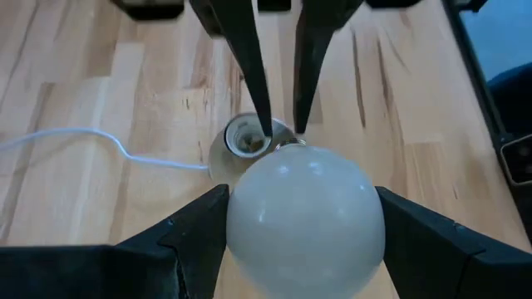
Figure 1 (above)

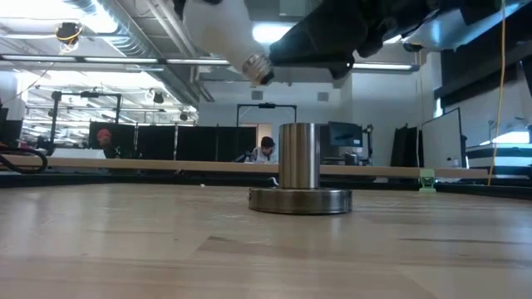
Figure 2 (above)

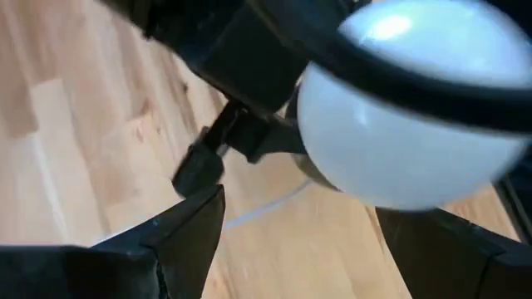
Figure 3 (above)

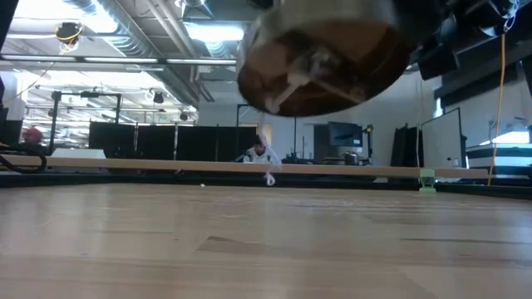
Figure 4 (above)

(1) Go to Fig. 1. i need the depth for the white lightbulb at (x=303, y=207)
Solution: around 82 millimetres
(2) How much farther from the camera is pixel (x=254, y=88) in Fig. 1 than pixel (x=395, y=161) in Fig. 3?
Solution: 59 millimetres
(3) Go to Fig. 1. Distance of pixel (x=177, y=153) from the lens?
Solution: around 291 millimetres
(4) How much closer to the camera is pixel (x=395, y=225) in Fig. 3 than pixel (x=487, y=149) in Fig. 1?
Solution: 190 millimetres
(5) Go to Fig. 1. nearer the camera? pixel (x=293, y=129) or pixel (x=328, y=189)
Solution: pixel (x=328, y=189)
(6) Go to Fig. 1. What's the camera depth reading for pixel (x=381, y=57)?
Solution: around 327 millimetres
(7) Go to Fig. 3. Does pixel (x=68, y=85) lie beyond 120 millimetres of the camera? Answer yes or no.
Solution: yes
